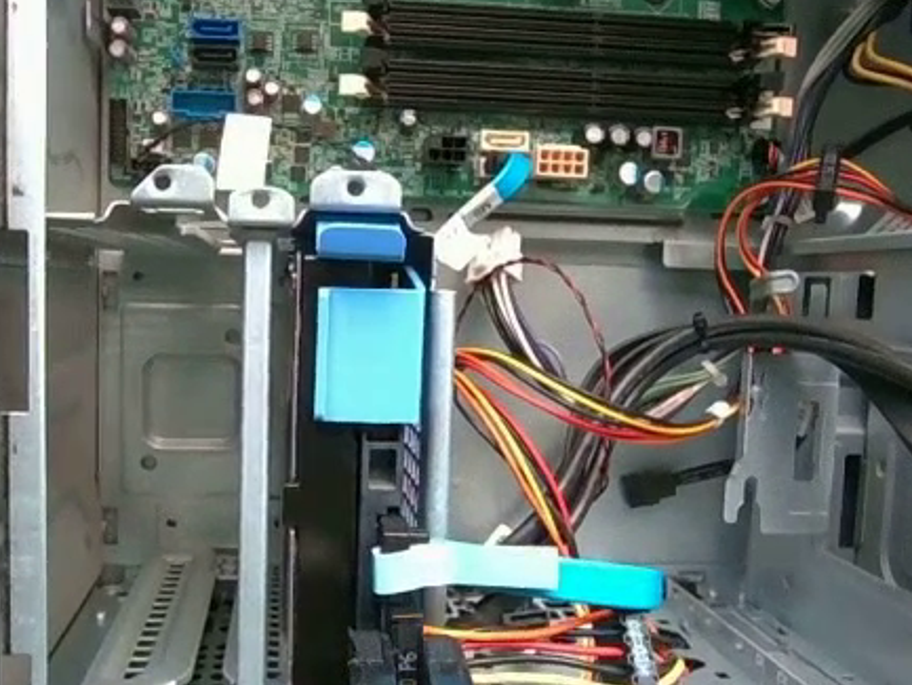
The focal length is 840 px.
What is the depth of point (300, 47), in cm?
28.9
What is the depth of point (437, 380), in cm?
17.1
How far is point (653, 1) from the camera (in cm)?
30.1
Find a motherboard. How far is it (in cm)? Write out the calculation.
Location: (432, 3)
Edge pixels: (106, 25), (784, 25)
Apparent size = 784 − 106 = 678 px
Actual size ≈ 23.8 cm
Depth = focal length × actual size / apparent size = 840 × 23.8 / 678 = 29.5 cm
